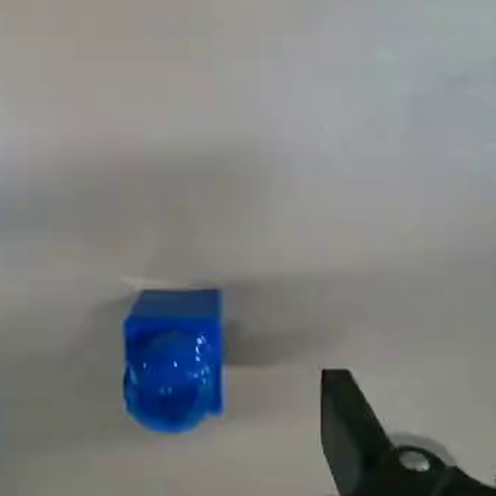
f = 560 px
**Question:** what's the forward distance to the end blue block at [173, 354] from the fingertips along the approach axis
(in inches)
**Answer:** ~0.8 inches.

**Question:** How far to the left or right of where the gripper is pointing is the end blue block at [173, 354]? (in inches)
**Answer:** 0.1 inches right.

